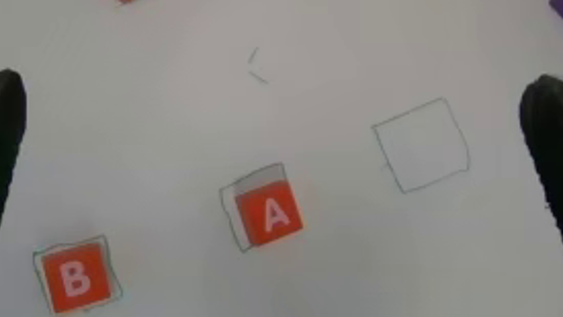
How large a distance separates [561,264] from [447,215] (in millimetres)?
97

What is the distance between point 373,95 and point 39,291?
0.755 feet

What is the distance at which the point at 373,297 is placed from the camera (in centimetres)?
42.0

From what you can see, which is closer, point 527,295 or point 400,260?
point 400,260

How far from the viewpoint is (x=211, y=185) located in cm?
38.2

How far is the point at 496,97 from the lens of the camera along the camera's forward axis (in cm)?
45.8

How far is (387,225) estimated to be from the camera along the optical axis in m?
0.425

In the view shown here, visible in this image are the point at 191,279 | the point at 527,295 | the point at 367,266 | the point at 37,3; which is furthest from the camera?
the point at 527,295

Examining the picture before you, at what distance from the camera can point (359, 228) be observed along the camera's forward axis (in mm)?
417

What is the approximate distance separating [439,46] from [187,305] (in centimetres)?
23.1

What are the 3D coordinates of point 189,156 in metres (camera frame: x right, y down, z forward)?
(-0.053, -0.001, 0.378)

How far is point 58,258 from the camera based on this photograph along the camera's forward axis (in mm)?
335

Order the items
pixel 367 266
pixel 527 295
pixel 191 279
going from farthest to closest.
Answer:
pixel 527 295, pixel 367 266, pixel 191 279

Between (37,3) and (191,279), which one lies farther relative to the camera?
(191,279)

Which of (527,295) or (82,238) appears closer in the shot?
(82,238)

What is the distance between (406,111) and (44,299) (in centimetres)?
24.6

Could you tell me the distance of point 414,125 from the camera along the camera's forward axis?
0.433 m

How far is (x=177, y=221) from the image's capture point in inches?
14.73

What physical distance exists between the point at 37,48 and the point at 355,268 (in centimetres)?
22.8

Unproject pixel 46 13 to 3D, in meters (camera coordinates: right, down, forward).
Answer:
(-0.129, -0.080, 0.349)

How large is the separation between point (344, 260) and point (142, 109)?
15.4cm

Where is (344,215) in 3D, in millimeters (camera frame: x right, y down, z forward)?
(38, 35, 414)

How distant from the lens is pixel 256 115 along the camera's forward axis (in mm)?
393
